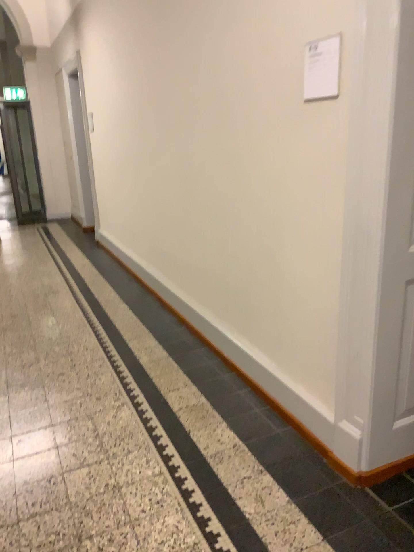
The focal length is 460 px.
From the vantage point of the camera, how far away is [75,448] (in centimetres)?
218

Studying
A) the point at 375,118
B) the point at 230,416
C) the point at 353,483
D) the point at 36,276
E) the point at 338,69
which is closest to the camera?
the point at 375,118

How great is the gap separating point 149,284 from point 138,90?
1777 millimetres

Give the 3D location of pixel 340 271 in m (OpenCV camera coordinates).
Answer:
(0.52, 0.01, 1.75)

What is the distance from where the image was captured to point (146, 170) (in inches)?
161

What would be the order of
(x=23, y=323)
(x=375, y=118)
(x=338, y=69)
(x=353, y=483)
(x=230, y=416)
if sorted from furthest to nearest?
1. (x=23, y=323)
2. (x=230, y=416)
3. (x=353, y=483)
4. (x=338, y=69)
5. (x=375, y=118)

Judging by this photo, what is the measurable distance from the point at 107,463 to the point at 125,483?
0.52 feet

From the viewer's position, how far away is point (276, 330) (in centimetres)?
238

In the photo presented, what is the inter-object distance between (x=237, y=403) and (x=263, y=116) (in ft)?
4.94

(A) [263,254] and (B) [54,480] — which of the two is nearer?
(B) [54,480]

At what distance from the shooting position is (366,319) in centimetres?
174

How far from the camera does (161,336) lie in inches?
133

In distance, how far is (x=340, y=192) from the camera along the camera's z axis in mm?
1716

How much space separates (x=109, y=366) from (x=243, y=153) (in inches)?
62.7

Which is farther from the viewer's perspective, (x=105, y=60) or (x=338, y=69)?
(x=105, y=60)

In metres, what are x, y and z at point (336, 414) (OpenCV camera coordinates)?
(0.55, 0.61, 1.93)

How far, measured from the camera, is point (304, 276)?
6.82 feet

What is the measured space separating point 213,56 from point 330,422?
6.69 feet

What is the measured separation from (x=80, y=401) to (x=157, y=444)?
2.11ft

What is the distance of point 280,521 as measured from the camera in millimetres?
1688

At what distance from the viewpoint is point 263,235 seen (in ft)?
7.77

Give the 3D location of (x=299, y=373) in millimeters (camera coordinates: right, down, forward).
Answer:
(456, 502, 2223)

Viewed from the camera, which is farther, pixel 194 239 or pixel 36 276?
pixel 36 276
